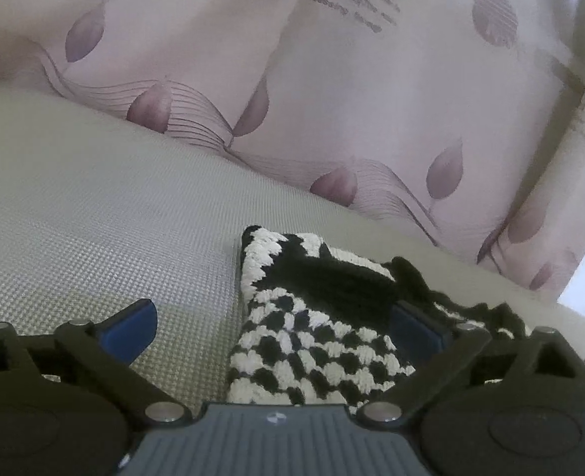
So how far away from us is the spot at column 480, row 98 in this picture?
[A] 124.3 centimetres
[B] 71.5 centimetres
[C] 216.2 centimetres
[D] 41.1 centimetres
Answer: D
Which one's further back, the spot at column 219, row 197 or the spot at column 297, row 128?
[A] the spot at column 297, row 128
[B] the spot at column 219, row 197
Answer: A
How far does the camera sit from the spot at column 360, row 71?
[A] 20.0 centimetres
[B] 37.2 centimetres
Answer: B
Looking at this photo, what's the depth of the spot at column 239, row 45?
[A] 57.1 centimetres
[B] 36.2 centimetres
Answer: B
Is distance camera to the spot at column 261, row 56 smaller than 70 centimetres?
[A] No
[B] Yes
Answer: B
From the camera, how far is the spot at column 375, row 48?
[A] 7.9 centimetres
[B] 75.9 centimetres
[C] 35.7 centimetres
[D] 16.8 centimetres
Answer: C
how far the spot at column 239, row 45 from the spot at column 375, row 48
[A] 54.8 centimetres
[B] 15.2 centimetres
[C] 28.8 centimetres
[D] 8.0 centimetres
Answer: B
